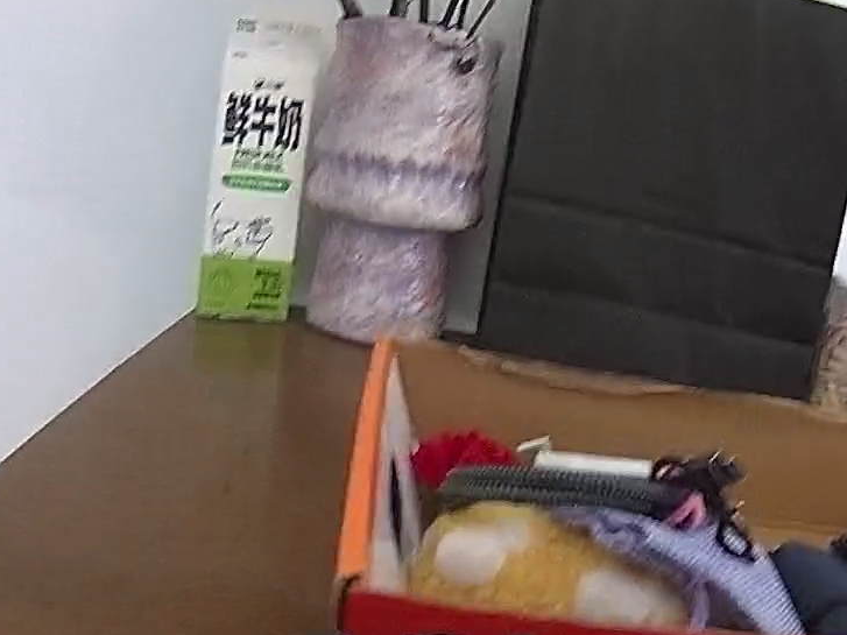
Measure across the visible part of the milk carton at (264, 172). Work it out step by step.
Actual size ≈ 7.2 cm
Endpoints: (211, 165), (305, 178)
Size in the image = √((305 − 211)² + (178 − 165)²) = 95 px
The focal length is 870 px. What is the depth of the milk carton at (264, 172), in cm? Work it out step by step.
Depth = focal length × actual size ÷ size in the image = 870 × 7.2 ÷ 95 = 65.9 cm
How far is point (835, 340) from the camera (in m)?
0.628
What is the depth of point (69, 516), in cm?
35.4
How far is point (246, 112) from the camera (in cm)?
61.0
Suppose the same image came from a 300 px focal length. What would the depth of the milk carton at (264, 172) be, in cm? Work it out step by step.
Depth = focal length × actual size ÷ size in the image = 300 × 7.2 ÷ 95 = 22.7 cm
